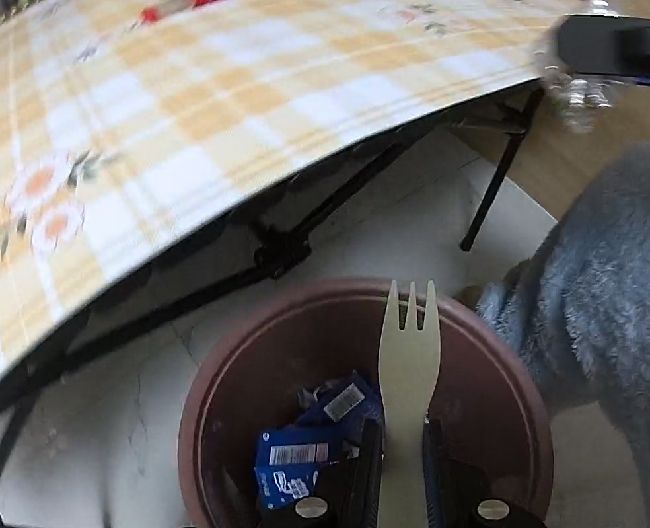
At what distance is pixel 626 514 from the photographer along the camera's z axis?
46.9cm

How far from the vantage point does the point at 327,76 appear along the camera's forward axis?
19.9 centimetres

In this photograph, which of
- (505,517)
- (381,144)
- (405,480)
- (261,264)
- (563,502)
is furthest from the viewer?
(563,502)

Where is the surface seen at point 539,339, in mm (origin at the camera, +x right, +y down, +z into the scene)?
(190, 65, 322)

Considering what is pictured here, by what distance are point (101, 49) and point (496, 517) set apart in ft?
1.092

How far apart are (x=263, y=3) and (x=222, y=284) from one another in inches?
8.79

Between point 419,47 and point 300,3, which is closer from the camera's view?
point 419,47

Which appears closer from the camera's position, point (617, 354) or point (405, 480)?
point (405, 480)

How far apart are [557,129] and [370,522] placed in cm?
85.7

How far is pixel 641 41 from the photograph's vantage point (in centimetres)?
7.2

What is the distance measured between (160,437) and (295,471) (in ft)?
1.135

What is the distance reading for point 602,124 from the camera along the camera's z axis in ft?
2.023

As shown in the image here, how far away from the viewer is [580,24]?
8.4 cm

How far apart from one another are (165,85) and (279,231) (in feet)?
0.637

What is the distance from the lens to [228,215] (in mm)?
146

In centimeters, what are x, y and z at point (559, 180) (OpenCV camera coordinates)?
(50.0, -20.2, 77.3)

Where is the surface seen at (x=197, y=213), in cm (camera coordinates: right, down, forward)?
(-4.6, -1.9, 14.2)

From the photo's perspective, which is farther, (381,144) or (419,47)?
(419,47)

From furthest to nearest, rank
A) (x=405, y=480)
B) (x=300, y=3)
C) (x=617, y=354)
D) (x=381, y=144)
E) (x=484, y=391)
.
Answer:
1. (x=484, y=391)
2. (x=300, y=3)
3. (x=617, y=354)
4. (x=381, y=144)
5. (x=405, y=480)

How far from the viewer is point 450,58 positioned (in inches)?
8.94

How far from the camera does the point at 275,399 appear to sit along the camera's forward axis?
360 mm

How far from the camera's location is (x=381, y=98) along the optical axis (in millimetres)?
190

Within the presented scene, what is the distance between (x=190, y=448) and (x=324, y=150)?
19.8 centimetres
